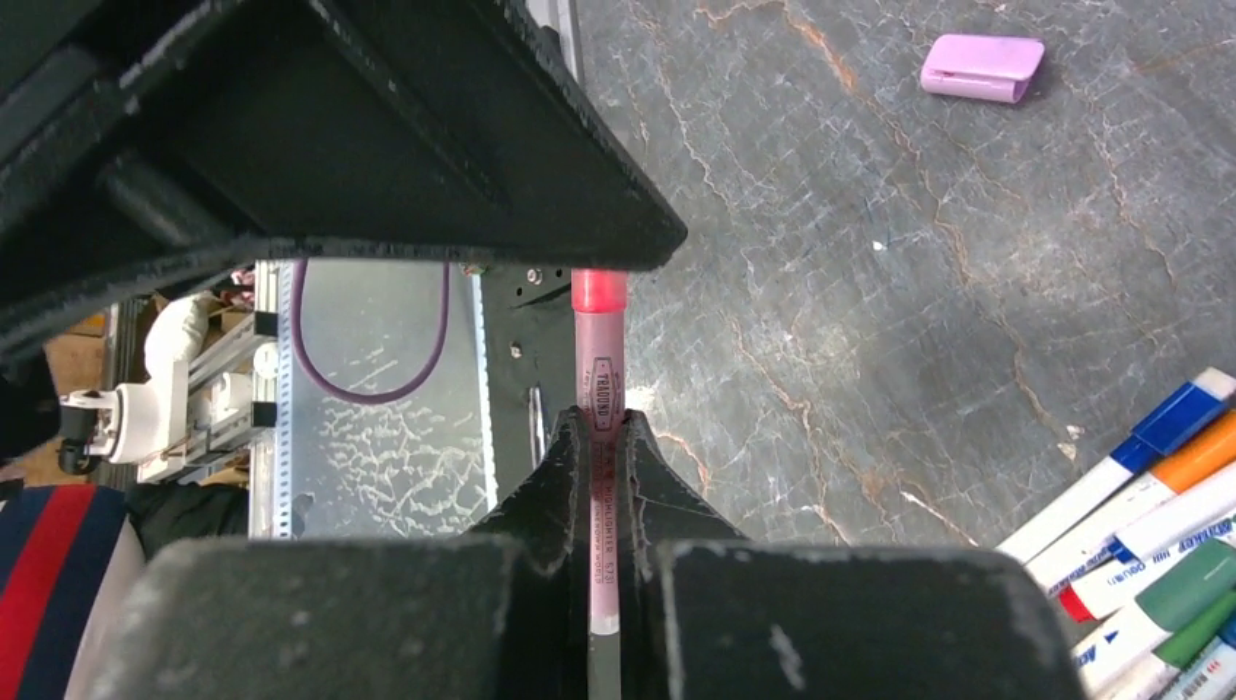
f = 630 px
> How far away does the loose pink cap sit from the point where this was shot?
About 246 mm.
> What's the span of the loose pink cap along its longest direction?
Maybe 41 mm.
> Who is nearer to the camera, the table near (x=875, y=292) or the pink pen?
That would be the pink pen.
